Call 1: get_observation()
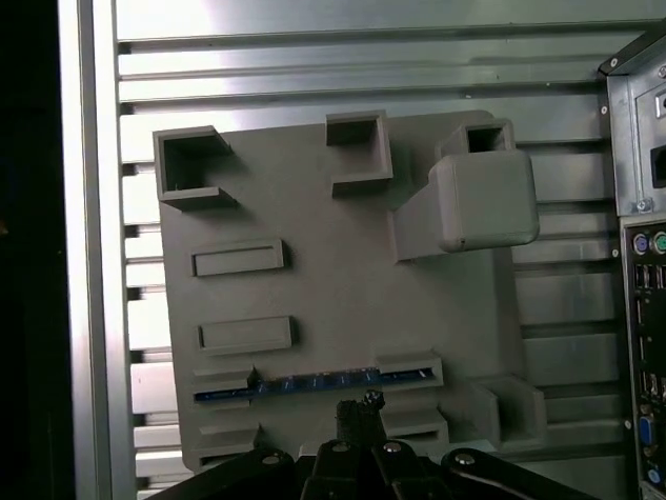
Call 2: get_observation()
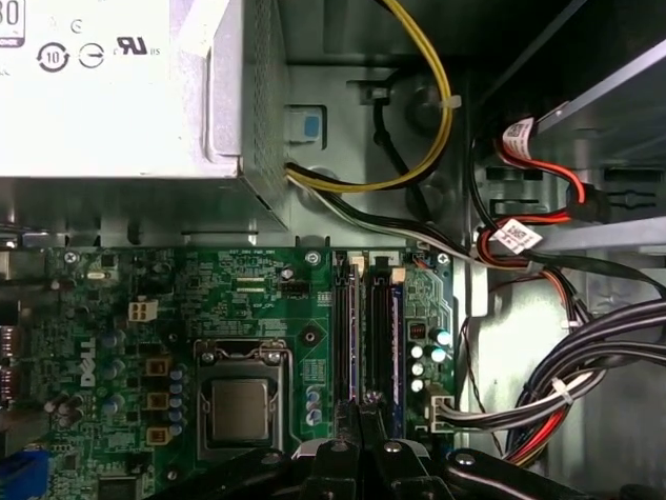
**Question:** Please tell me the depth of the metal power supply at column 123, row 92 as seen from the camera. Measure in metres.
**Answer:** 0.090 m

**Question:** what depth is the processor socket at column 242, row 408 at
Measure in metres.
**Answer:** 0.221 m

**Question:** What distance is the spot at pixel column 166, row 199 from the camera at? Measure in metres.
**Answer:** 0.121 m

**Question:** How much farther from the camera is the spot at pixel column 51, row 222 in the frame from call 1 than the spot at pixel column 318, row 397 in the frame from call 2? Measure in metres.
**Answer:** 0.794 m

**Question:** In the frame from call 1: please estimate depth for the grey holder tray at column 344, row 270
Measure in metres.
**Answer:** 0.259 m

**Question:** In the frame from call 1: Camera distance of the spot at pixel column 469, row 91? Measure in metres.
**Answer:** 0.274 m

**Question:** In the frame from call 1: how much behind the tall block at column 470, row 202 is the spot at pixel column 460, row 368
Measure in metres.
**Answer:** 0.136 m

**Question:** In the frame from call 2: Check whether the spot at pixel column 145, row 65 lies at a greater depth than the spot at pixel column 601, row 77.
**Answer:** no

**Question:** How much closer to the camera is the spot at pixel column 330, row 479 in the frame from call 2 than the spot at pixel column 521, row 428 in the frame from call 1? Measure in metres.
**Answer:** 0.144 m

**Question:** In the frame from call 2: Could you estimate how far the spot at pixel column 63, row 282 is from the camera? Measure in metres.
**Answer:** 0.226 m

